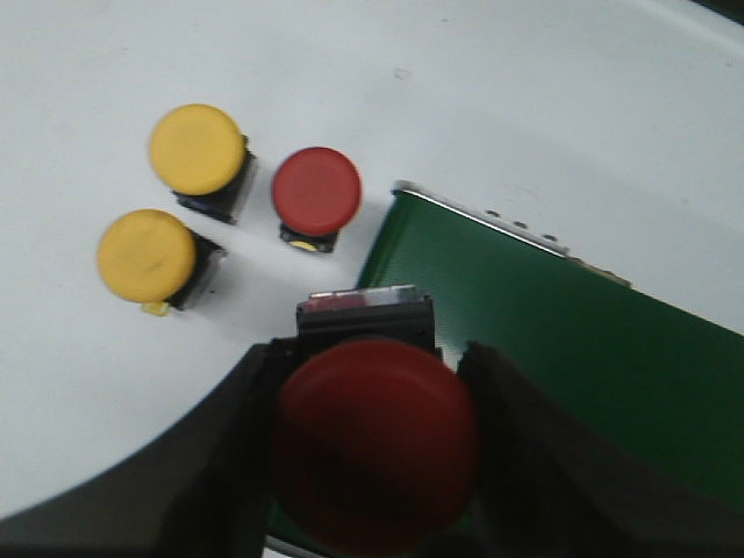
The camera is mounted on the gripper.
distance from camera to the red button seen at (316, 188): 23.8 centimetres
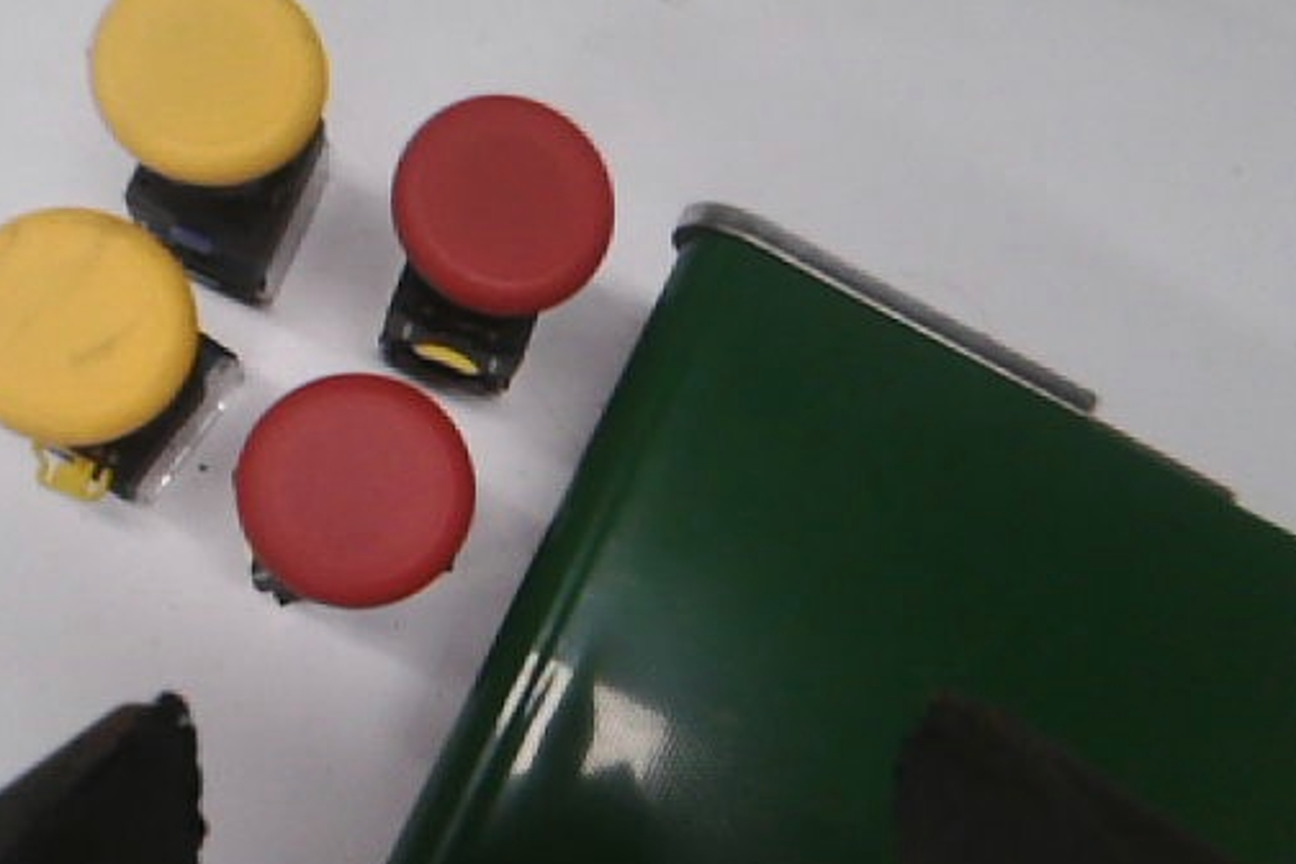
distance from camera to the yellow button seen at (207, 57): 20.8 centimetres
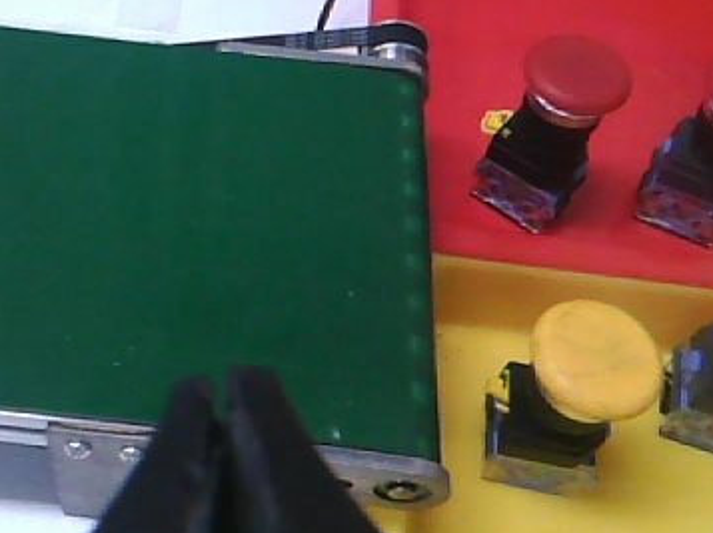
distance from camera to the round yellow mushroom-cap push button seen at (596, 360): 28.7 centimetres
